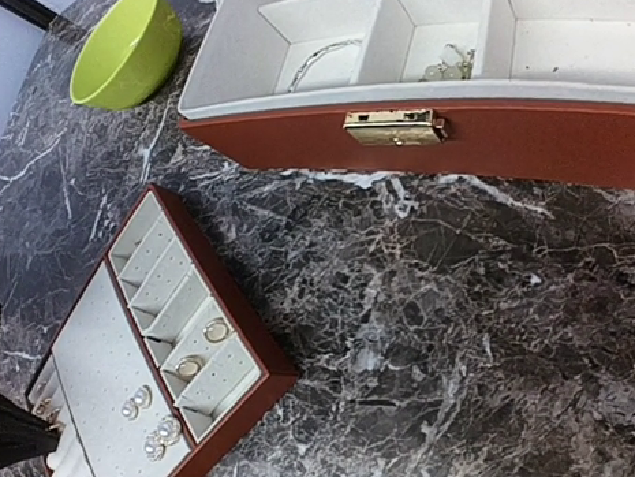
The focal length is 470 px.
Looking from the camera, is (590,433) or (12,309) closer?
(590,433)

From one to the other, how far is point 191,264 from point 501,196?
0.15 meters

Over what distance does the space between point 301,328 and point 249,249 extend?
0.06 m

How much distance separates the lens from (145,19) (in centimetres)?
35.9

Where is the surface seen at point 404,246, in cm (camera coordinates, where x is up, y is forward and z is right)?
(-0.3, 20.0, 3.8)

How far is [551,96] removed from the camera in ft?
0.40

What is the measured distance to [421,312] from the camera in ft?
0.61

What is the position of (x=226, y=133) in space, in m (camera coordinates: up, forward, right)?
(0.050, 0.215, -0.043)

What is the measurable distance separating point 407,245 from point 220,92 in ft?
0.41

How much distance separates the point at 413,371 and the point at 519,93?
0.374ft

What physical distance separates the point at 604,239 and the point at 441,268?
0.07 m

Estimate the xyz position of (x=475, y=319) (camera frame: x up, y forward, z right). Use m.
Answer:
(-0.031, 0.174, 0.062)

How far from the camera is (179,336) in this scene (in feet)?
0.78

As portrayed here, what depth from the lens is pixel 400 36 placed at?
214 millimetres

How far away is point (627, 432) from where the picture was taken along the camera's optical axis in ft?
0.42

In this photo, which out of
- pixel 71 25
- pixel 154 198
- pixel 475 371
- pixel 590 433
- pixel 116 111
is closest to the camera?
pixel 590 433

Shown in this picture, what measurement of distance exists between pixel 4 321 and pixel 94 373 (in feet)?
0.84

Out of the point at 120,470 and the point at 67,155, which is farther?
the point at 67,155

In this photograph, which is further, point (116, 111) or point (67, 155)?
point (67, 155)

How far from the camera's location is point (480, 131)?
0.15 m

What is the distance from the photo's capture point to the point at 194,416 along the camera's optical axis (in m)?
0.21

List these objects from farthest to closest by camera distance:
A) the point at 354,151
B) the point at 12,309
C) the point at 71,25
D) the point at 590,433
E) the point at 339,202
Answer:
the point at 71,25 > the point at 12,309 > the point at 339,202 > the point at 354,151 > the point at 590,433

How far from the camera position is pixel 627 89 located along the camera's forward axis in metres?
0.11
